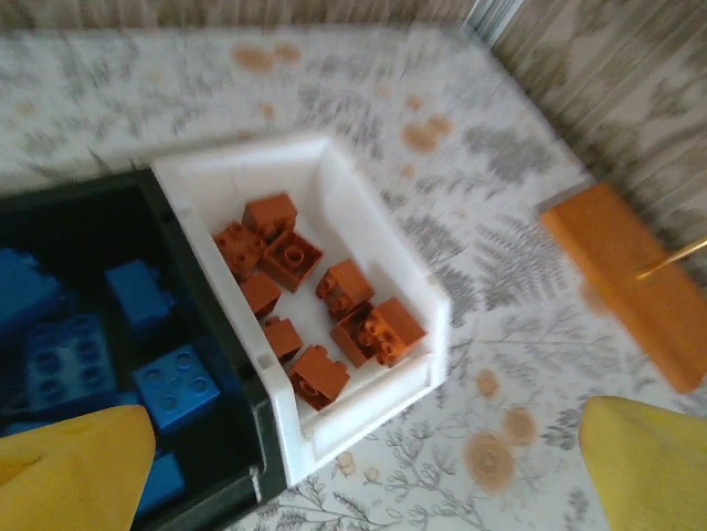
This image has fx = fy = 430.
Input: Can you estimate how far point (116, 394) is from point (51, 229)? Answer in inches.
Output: 3.5
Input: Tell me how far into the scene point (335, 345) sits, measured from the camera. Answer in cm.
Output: 29.8
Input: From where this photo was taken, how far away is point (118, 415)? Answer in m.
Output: 0.085
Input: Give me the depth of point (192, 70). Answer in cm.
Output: 37.9
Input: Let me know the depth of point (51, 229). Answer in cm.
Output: 21.1
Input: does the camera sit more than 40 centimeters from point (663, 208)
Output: Yes.
